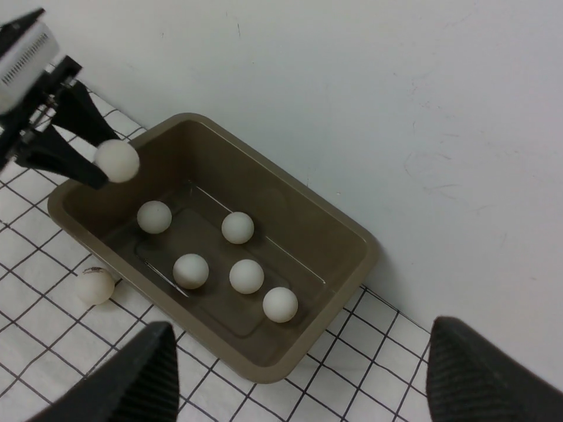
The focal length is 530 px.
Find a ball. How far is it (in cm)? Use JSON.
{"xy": [117, 160], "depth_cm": 48.6}
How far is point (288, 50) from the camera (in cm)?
54.6
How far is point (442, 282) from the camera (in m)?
0.601
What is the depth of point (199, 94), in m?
0.660
